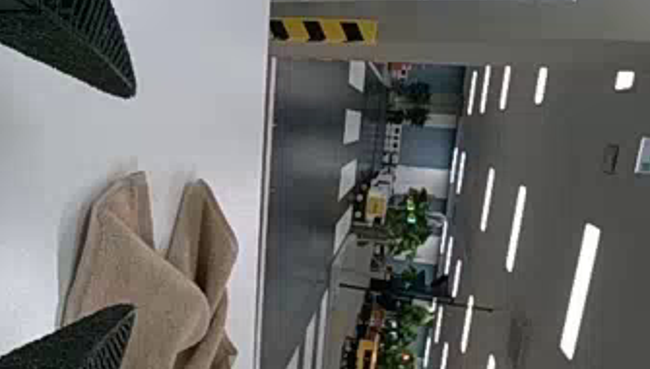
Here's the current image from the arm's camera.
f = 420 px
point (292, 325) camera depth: 4.53 meters.
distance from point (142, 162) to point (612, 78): 4.67 meters.
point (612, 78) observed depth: 3.99 meters.
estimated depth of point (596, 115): 4.22 meters.
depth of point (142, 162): 0.35 meters.
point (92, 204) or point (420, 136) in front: Point (92, 204).
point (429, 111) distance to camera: 10.16 meters.
